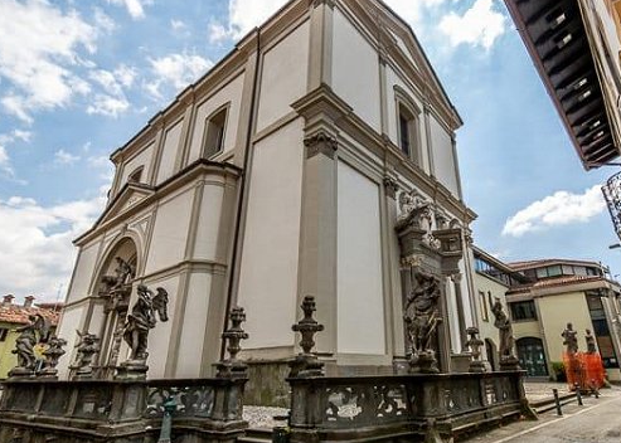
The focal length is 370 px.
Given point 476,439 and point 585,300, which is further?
point 585,300

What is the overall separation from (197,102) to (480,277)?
71.2 feet

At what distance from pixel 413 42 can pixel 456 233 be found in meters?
10.6

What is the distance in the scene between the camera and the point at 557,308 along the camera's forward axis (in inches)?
1045

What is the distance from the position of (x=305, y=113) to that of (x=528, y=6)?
6448 millimetres

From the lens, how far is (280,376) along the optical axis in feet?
29.9

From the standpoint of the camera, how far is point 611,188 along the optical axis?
6.69 metres

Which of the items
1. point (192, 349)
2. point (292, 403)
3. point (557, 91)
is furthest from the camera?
point (192, 349)

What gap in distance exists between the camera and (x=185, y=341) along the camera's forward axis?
36.0 ft

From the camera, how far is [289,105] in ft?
42.2

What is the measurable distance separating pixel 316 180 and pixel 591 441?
27.1 ft

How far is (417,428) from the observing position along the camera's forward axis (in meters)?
6.04

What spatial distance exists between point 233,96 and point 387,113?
659 cm

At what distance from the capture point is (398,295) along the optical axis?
11.6m

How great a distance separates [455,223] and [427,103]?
6.40 m

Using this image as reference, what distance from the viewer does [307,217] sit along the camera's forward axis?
10.1 m

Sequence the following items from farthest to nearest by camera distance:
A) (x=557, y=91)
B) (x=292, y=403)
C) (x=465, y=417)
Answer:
(x=557, y=91) > (x=465, y=417) > (x=292, y=403)

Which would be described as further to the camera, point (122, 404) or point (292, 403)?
point (122, 404)

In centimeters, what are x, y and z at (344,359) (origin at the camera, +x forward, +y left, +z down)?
(911, -90, 345)

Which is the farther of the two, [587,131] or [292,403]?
[587,131]

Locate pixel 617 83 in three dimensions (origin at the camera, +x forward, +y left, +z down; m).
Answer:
(5.06, -4.64, -2.09)

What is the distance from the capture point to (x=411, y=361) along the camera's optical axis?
22.9ft

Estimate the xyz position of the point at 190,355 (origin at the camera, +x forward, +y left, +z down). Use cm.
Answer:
(1087, 330, 381)
